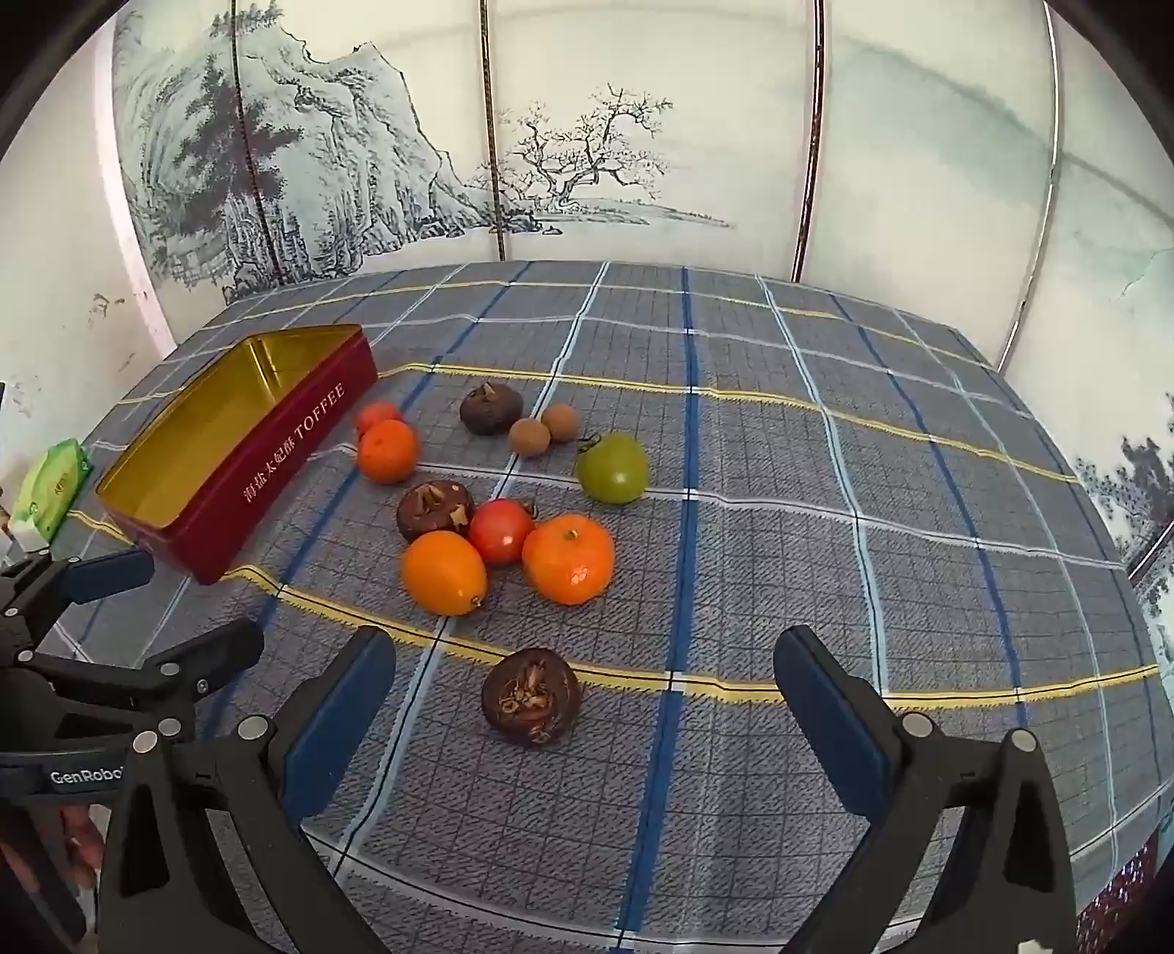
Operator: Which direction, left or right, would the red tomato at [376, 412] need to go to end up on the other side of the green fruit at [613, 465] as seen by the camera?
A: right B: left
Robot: A
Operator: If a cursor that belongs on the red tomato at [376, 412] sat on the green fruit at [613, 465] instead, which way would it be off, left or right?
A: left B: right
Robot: B
